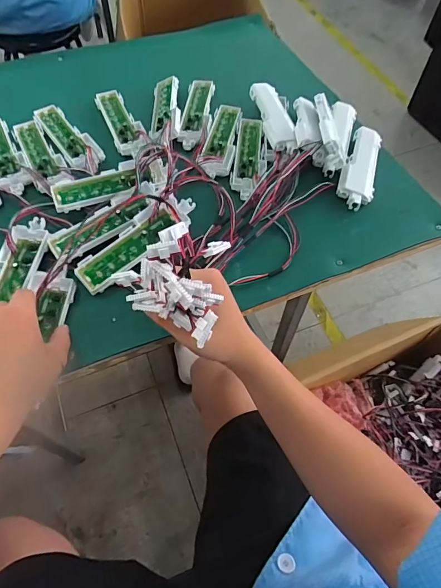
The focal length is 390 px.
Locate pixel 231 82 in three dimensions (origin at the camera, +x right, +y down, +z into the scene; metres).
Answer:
(0.019, -0.344, 0.635)

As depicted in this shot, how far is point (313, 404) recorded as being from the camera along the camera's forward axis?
389 mm

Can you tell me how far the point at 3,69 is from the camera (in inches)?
25.91

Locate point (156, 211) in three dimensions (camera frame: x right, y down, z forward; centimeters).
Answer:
(-7.6, -9.7, 46.2)

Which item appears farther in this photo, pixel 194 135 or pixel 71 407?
pixel 71 407

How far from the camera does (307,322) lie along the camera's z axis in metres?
1.230

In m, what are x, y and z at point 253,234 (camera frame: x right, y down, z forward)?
(0.040, -0.072, 0.470)

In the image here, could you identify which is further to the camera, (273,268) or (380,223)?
(380,223)

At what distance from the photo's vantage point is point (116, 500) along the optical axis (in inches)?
37.84

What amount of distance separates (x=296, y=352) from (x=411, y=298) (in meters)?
0.426

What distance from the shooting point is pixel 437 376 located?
0.900 m

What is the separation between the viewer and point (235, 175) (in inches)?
20.81

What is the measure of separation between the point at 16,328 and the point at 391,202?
1.534ft

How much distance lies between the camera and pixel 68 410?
3.269 ft

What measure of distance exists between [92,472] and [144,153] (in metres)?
0.812

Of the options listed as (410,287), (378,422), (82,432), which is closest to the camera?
(378,422)

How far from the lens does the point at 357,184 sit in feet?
1.684

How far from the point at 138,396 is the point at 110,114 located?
73.8 centimetres

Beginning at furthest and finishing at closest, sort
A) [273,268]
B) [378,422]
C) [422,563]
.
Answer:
[378,422] → [273,268] → [422,563]

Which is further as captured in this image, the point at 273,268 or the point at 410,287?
the point at 410,287

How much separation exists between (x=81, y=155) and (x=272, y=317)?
0.658 metres

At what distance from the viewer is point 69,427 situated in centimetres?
98.8

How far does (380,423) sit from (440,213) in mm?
537
